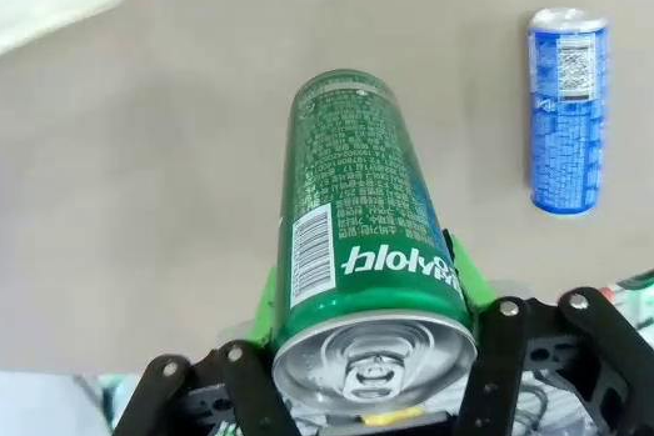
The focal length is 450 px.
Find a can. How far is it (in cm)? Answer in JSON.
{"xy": [373, 319], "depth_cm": 9.2}
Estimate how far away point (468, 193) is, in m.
0.330
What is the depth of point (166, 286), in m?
0.358
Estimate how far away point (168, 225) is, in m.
0.332
